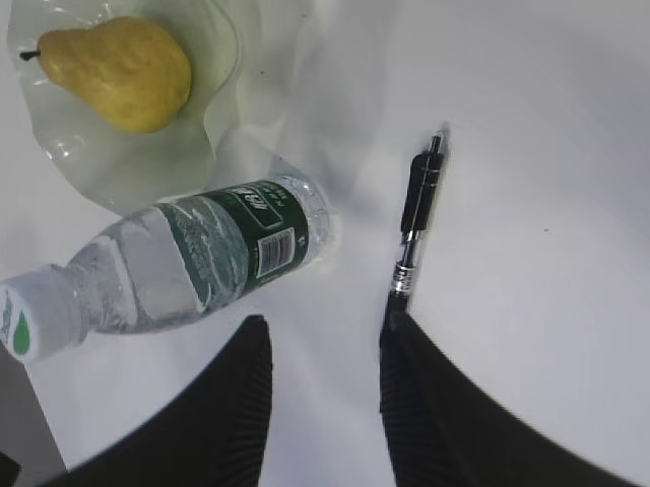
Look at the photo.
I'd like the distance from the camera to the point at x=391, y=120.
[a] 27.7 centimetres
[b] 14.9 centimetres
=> [a]
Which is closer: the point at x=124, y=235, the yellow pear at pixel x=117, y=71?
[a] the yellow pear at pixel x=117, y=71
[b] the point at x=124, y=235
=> [b]
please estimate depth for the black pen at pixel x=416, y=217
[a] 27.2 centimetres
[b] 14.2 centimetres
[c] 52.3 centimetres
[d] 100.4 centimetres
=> [a]
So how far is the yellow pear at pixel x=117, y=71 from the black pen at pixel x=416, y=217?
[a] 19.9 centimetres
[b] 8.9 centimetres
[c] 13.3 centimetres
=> [a]
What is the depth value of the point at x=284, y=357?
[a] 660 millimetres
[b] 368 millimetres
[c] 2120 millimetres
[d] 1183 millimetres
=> [b]
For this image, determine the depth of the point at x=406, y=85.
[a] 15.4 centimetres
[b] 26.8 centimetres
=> [b]
